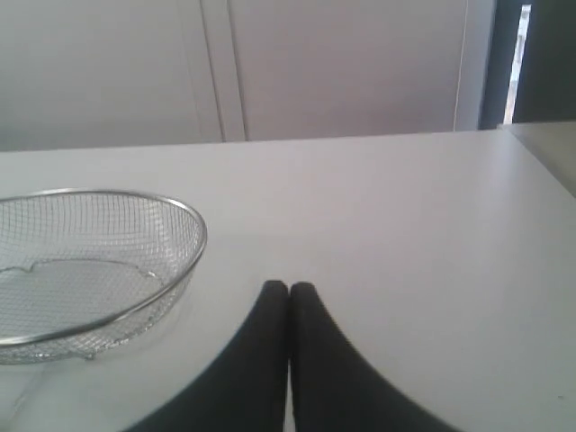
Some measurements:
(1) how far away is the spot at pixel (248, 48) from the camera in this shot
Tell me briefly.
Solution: Along the camera's viewing axis, the spot at pixel (248, 48) is 108.5 centimetres out.
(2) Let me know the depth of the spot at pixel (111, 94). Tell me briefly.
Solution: The camera is separated from the spot at pixel (111, 94) by 115.0 centimetres.
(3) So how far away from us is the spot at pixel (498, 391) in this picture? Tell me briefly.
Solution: The estimated depth of the spot at pixel (498, 391) from the camera is 30.5 centimetres.
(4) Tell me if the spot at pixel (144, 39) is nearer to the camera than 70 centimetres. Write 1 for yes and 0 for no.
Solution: 0
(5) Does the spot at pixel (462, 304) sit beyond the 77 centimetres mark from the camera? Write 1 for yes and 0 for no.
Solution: 0
